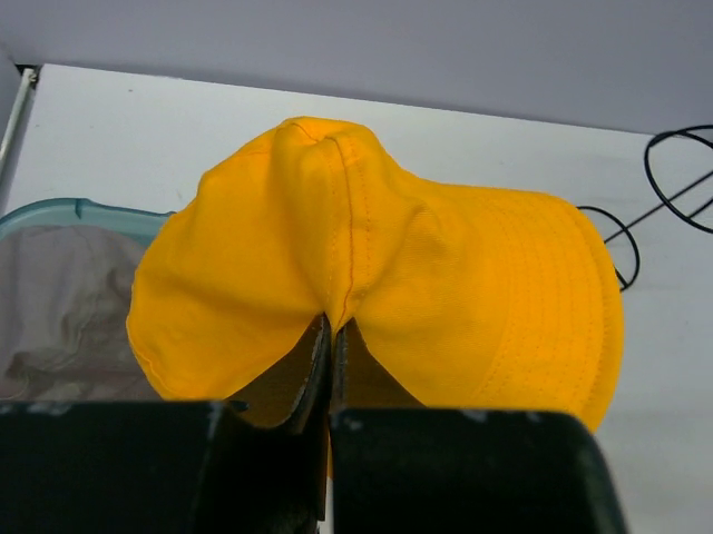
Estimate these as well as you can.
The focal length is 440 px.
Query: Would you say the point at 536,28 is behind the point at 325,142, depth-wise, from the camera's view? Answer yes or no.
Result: yes
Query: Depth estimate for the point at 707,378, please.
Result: about 621 mm
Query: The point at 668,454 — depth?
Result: about 567 mm
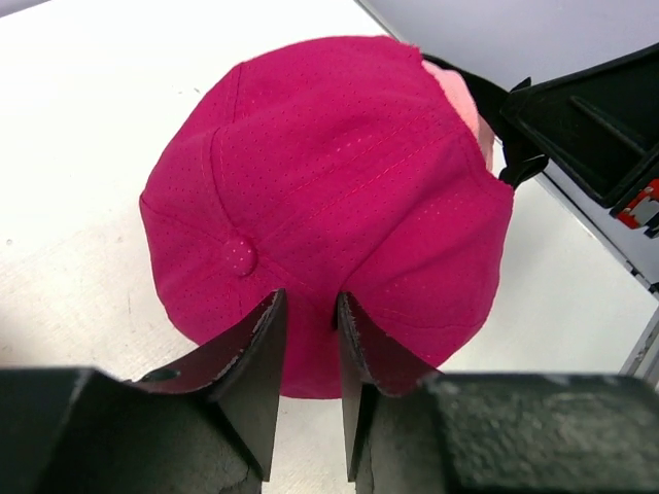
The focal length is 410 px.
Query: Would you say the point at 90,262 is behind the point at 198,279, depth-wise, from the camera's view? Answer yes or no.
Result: yes
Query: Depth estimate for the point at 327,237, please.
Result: about 141 mm
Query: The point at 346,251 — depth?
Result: about 142 mm
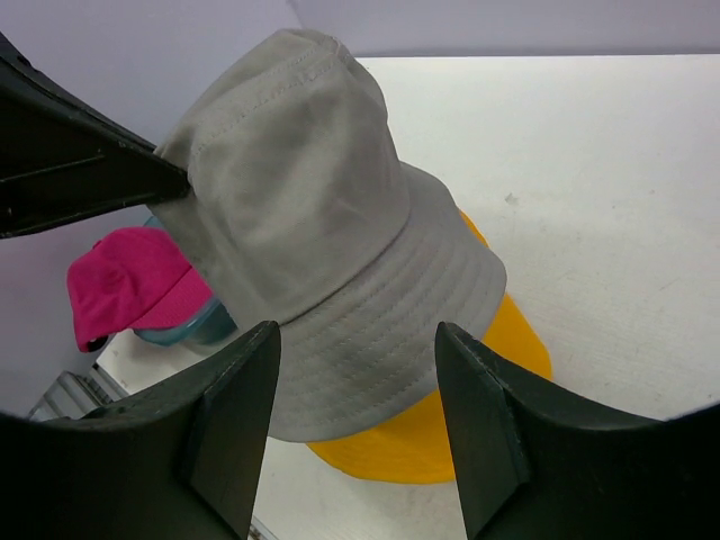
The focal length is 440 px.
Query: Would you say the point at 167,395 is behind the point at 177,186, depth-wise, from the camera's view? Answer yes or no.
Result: no
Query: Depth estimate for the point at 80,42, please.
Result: about 594 mm
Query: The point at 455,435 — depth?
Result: about 117 mm
